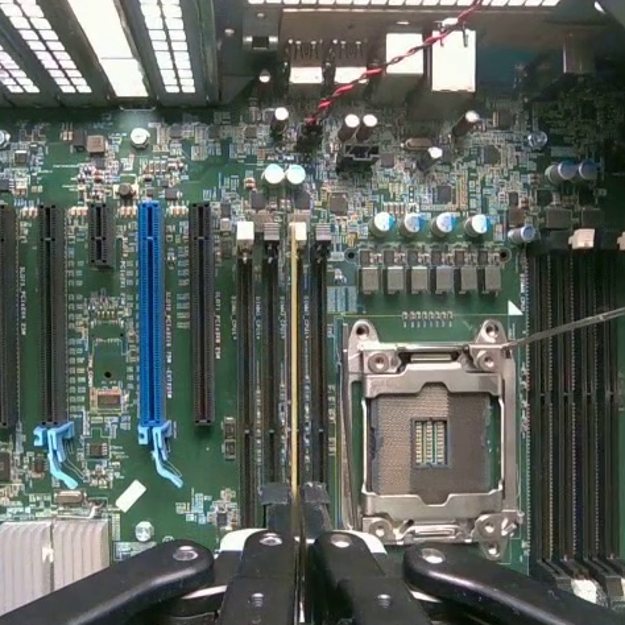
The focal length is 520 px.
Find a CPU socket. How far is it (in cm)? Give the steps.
Position in the image: (437, 402)
Endpoints: (363, 439), (516, 439)
Size in the image = 516 - 363 = 153 px
Real size ≈ 6.7 cm
Distance from the camera = focal length * real size / size in the image = 520 * 6.7 / 153 = 22.8 cm
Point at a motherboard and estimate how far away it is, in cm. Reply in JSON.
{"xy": [238, 299], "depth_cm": 21.8}
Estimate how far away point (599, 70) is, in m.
0.22
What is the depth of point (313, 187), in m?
0.22
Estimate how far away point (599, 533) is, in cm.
22.4
